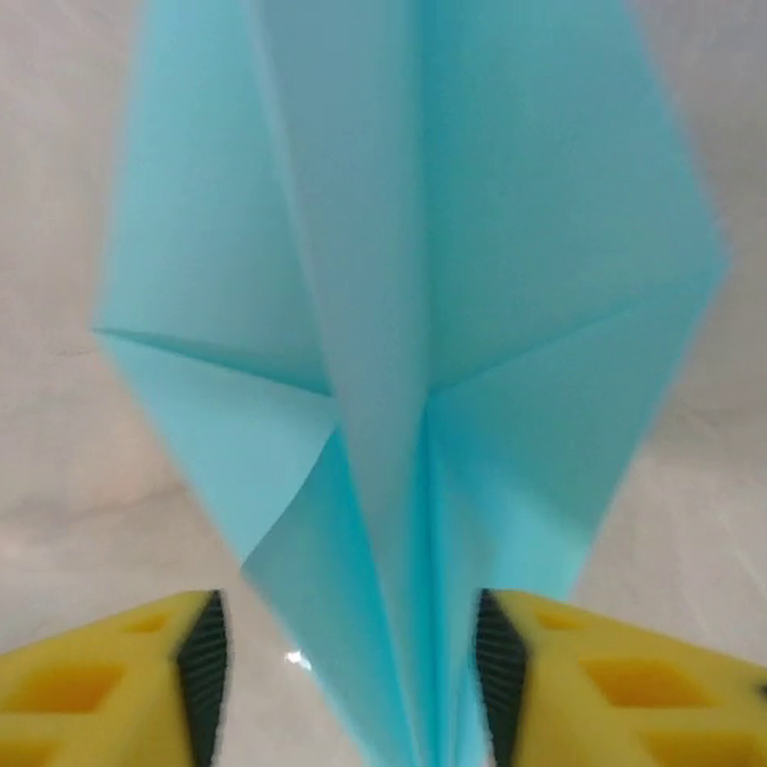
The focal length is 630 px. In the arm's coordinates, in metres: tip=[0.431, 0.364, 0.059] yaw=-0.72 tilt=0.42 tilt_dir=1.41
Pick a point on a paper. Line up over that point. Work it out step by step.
Paper: pixel (414, 264)
Spot straight below the gripper: (394, 534)
Gap right in the picture ≈ 0.005 m
Gap up in the picture ≈ 0.055 m
Picture right, in the arm's axes = (cos(yaw), sin(yaw)) = (cos(-0.72), sin(-0.72)) = (0.752, -0.659)
Picture up, in the arm's axes = (-sin(yaw), cos(yaw)) = (0.659, 0.752)
Move = gap right · picture right + gap up · picture up = 0.005 · (0.752, -0.659) + 0.055 · (0.659, 0.752) = (0.040, 0.038) m
New position = tip + move = (0.431, 0.364) + (0.040, 0.038) = (0.471, 0.402) m
Length of the move = √(0.040² + 0.038²) = 0.055 m
Already lined up (within 0.02 m)? 0.055 ≥ 0.02, so no
